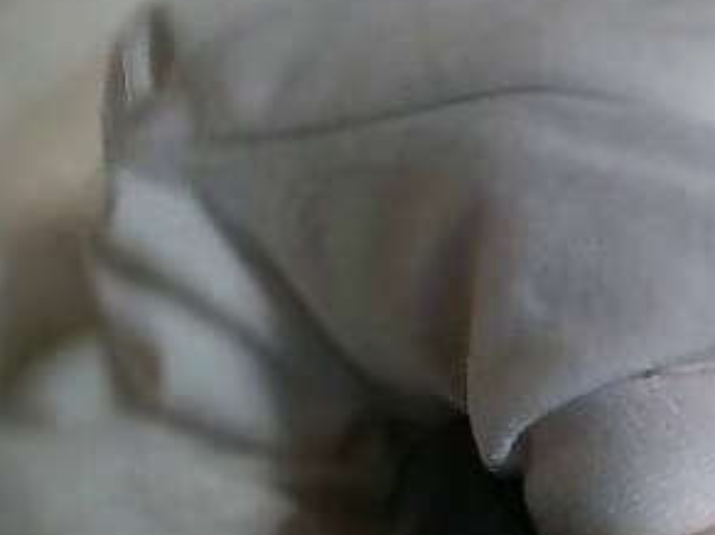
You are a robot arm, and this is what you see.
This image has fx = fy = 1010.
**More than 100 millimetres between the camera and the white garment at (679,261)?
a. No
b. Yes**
a. No

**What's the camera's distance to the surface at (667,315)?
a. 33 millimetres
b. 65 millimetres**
b. 65 millimetres

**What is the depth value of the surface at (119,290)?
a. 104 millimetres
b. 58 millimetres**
a. 104 millimetres

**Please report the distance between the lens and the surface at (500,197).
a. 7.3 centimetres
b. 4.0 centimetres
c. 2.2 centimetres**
a. 7.3 centimetres

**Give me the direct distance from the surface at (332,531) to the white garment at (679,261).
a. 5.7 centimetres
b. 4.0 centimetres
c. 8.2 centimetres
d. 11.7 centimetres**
b. 4.0 centimetres

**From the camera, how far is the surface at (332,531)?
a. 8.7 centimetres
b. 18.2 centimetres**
a. 8.7 centimetres

